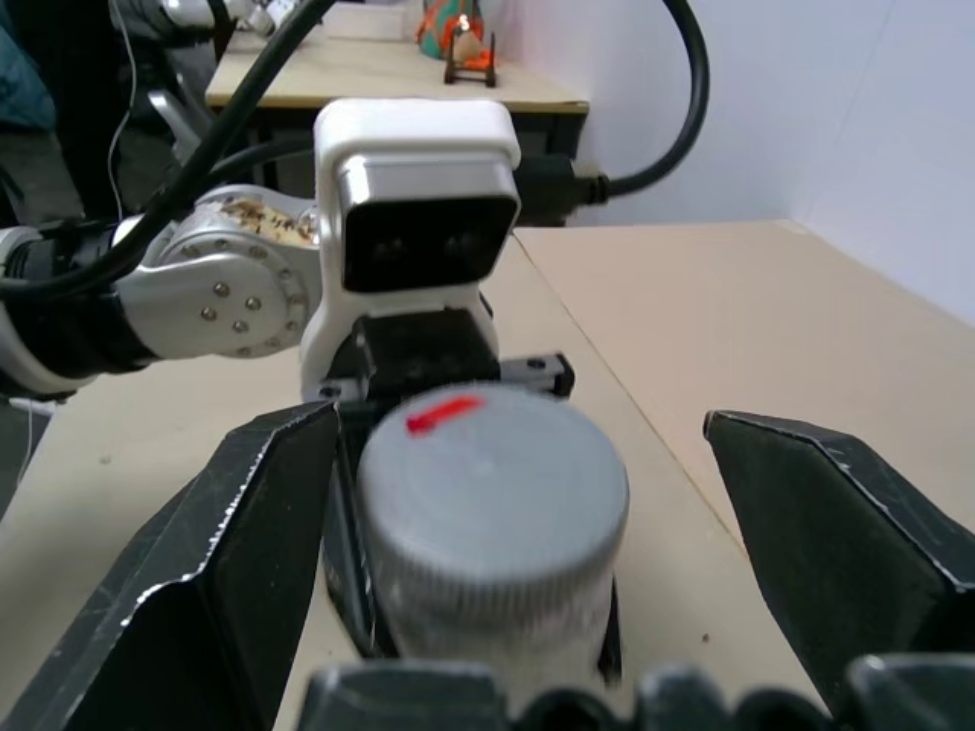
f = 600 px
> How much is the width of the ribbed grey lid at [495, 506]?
approximately 4.6 cm
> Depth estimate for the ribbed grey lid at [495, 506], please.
approximately 10.0 cm
